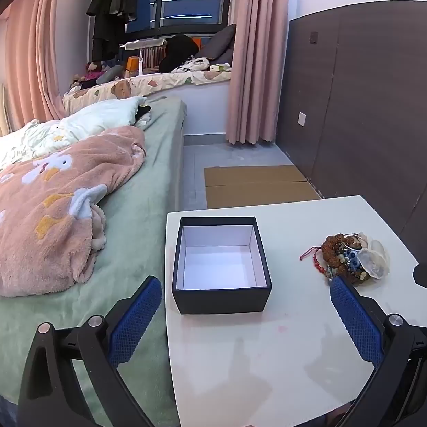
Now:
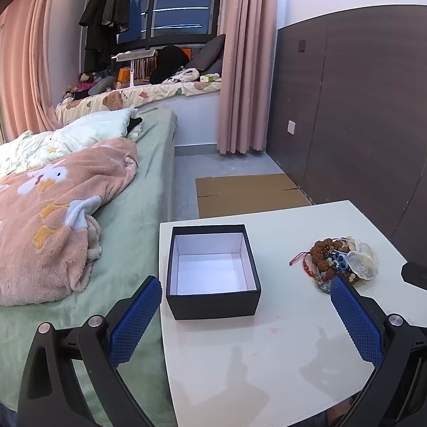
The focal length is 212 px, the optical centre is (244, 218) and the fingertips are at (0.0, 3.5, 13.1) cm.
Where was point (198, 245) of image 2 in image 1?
[206, 237]
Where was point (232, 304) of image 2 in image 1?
[240, 301]
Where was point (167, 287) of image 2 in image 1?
[173, 281]
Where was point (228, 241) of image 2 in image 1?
[238, 233]
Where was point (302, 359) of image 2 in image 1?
[307, 357]
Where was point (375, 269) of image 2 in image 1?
[386, 268]
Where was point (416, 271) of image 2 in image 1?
out of view
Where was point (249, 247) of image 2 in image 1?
[260, 241]
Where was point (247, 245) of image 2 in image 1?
[258, 238]
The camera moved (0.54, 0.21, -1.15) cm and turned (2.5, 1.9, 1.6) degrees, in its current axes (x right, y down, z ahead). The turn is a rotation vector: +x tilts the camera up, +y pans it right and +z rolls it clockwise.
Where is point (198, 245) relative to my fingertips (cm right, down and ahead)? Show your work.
Match in image 1: (206, 237)
Lens distortion: small
Without the rotation = (206, 237) rotated by (-2.5, -1.9, -1.6) degrees = (199, 248)
Shift in y = 248 - 245 = 3 px, too small to triangulate
Depth ≈ 31.7 cm
Right of the camera ≈ -7.1 cm
Down from the camera ≈ 4.2 cm
Offset = (right, down, depth) - fingertips = (-7.1, 4.2, 31.7) - (0.0, 3.5, 13.1) = (-7.1, 0.7, 18.6) cm
If I closed now, would that point be between the fingertips? no
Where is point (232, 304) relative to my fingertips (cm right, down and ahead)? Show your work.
Match in image 1: (240, 301)
Lens distortion: small
Without the rotation = (240, 301) rotated by (-2.5, -1.9, -1.6) degrees = (235, 312)
Shift in y = 312 - 304 = 8 px, too small to triangulate
Depth ≈ 22.9 cm
Right of the camera ≈ -1.4 cm
Down from the camera ≈ 10.0 cm
Offset = (right, down, depth) - fingertips = (-1.4, 10.0, 22.9) - (0.0, 3.5, 13.1) = (-1.4, 6.5, 9.8) cm
If I closed now, would that point be between the fingertips? no
